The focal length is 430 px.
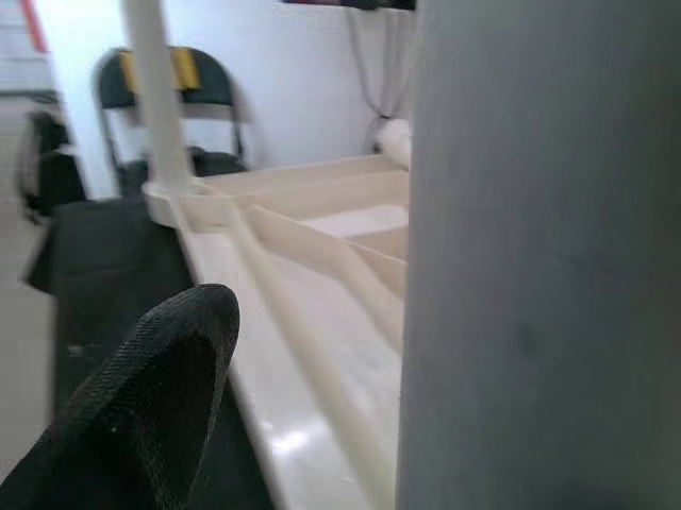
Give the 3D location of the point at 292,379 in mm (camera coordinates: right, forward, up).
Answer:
(-32, 276, -83)

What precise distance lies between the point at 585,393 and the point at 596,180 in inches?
0.98

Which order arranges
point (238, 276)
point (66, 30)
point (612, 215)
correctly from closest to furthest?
point (612, 215), point (238, 276), point (66, 30)

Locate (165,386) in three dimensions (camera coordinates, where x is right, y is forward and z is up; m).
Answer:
(-0.028, 0.068, -0.021)

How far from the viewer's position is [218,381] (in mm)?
87

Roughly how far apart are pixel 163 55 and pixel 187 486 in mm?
452

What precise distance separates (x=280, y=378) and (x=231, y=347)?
19.3 centimetres

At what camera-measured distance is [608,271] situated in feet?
0.146

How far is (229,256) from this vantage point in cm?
39.0

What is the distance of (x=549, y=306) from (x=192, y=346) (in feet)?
0.190

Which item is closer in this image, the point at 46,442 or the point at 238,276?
the point at 46,442

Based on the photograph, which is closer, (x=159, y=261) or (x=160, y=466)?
(x=160, y=466)

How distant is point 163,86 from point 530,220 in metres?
0.468

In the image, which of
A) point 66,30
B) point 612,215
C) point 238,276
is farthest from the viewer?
point 66,30

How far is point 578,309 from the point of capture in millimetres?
47

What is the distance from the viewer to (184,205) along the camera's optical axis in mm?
446

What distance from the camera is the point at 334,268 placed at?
394 millimetres

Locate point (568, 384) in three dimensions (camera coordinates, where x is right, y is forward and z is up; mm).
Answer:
(27, 50, -16)

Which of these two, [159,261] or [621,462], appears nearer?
[621,462]

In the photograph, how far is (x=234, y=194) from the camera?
465 millimetres

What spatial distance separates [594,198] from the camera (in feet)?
0.148

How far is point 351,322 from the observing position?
338 millimetres
